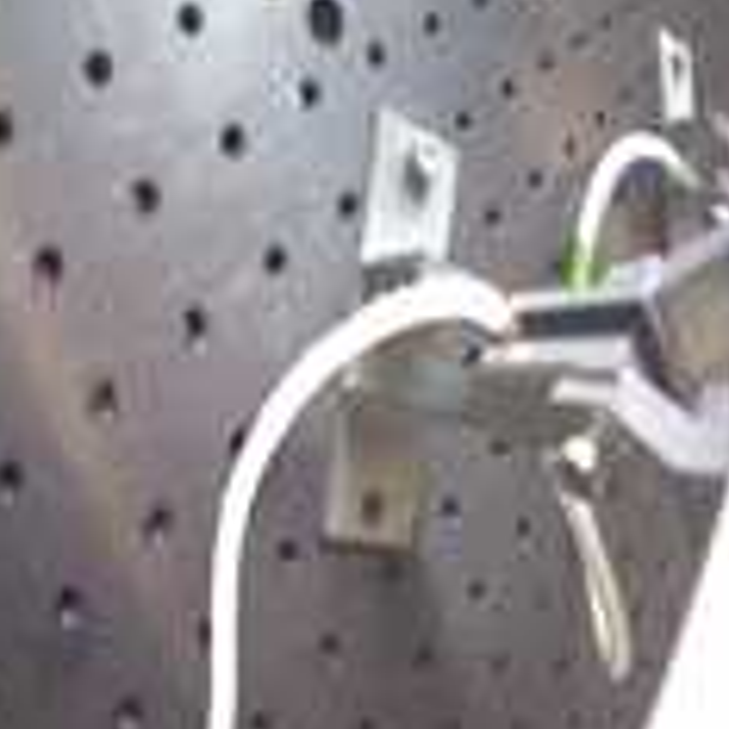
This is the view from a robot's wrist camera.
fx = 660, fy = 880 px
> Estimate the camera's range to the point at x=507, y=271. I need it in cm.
Approx. 20.8 centimeters
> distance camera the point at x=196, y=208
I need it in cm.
Approx. 14.6 centimeters
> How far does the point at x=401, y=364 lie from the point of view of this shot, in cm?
Approx. 15.1 centimeters
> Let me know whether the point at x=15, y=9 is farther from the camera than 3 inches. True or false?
True
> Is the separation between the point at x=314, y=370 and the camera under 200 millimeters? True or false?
True
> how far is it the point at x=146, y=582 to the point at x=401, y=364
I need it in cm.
Approx. 6.9 centimeters
